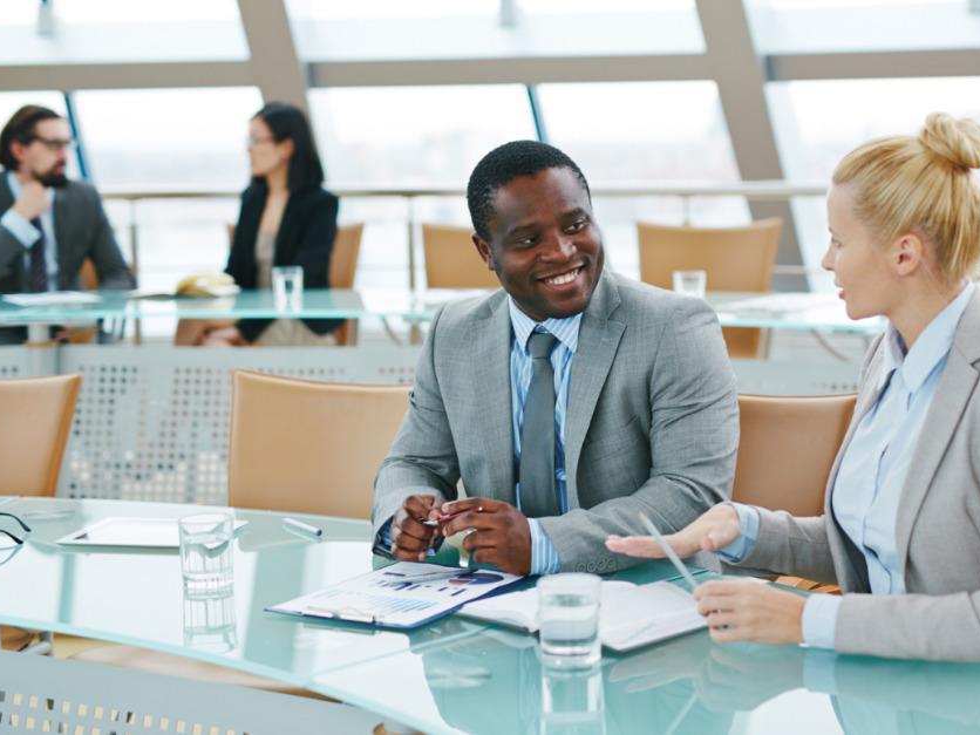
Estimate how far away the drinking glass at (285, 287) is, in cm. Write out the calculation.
Edges: (287, 266), (287, 312)
True size ≈ 14.3 cm
Size in pixels = 312 - 266 = 46 px
Focal length ≈ 1360 px
Depth = focal length × true size / size in pixels = 1360 × 14.3 / 46 = 422.8 cm
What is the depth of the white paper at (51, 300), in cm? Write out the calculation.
Edges: (3, 301), (100, 296)
True size ≈ 29.2 cm
Size in pixels = √((100 - 3)² + (301 - 296)²) = 97 px
Depth = focal length × true size / size in pixels = 1360 × 29.2 / 97 = 409.4 cm
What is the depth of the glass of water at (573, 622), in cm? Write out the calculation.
Edges: (569, 573), (568, 670)
True size ≈ 10.1 cm
Size in pixels = √((569 - 568)² + (670 - 573)²) = 97 px
Depth = focal length × true size / size in pixels = 1360 × 10.1 / 97 = 141.6 cm
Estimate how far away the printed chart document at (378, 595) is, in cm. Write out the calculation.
Edges: (267, 610), (521, 578)
True size ≈ 31.0 cm
Size in pixels = √((521 - 267)² + (610 - 578)²) = 256 px
Depth = focal length × true size / size in pixels = 1360 × 31.0 / 256 = 164.7 cm
